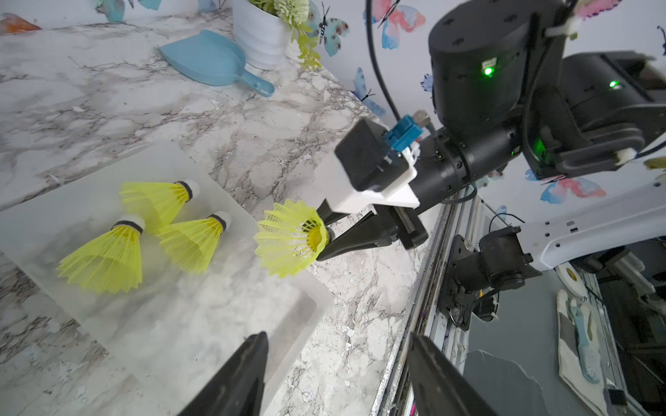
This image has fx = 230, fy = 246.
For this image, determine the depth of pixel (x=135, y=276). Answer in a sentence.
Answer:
It's roughly 24.3 cm from the lens.
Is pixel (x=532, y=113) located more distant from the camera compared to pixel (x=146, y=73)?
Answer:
No
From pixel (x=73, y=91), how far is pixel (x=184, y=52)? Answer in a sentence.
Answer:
It comes to 18.3 cm.
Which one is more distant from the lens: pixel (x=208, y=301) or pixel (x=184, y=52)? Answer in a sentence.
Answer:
The more distant is pixel (x=184, y=52).
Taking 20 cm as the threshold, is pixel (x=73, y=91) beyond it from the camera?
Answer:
Yes
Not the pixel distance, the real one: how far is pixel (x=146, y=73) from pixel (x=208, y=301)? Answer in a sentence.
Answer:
It comes to 37.4 cm.
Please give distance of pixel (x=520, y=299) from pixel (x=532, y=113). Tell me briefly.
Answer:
Close to 55.3 cm.
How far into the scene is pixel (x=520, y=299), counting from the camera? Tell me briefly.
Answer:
54.7 cm or so.
